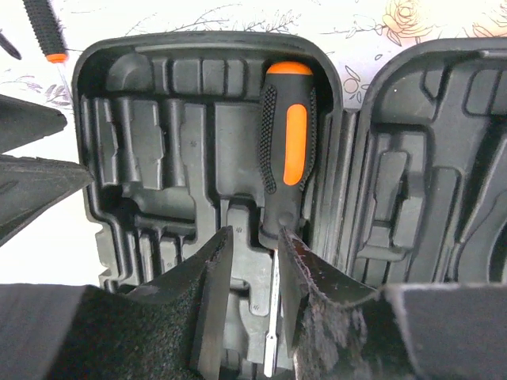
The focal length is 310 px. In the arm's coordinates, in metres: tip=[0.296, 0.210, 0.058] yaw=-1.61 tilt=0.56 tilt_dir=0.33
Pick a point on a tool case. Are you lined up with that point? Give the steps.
Tool case: pixel (405, 197)
Going straight down, the gripper lands at: (263, 215)
Gap right in the image ≈ 0.072 m
Gap up in the image ≈ 0.014 m
Image right, in the arm's axes = (cos(yaw), sin(yaw)) = (cos(-1.61), sin(-1.61)) = (-0.039, -0.999)
Image up, in the arm's axes = (-sin(yaw), cos(yaw)) = (0.999, -0.039)
Move = gap right * image right + gap up * image up = 0.072 * (-0.039, -0.999) + 0.014 * (0.999, -0.039) = (0.011, -0.072) m
Target = tip + move = (0.296, 0.210) + (0.011, -0.072) = (0.307, 0.138) m
Distance to move = sqrt(0.011^2 + (-0.072)^2) = 0.073 m
Lined up (within 0.02 m)? 0.073 >= 0.02, so no
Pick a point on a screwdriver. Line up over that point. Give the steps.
Screwdriver: pixel (41, 16)
Going straight down, the gripper lands at: (263, 215)
Gap right in the image ≈ -0.139 m
Gap up in the image ≈ 0.106 m
Image right, in the arm's axes = (cos(yaw), sin(yaw)) = (cos(-1.61), sin(-1.61)) = (-0.039, -0.999)
Image up, in the arm's axes = (-sin(yaw), cos(yaw)) = (0.999, -0.039)
Move = gap right * image right + gap up * image up = -0.139 * (-0.039, -0.999) + 0.106 * (0.999, -0.039) = (0.111, 0.135) m
Target = tip + move = (0.296, 0.210) + (0.111, 0.135) = (0.407, 0.345) m
Distance to move = sqrt(0.111^2 + 0.135^2) = 0.175 m
Lined up before the move (within 0.02 m)? 0.175 >= 0.02, so no
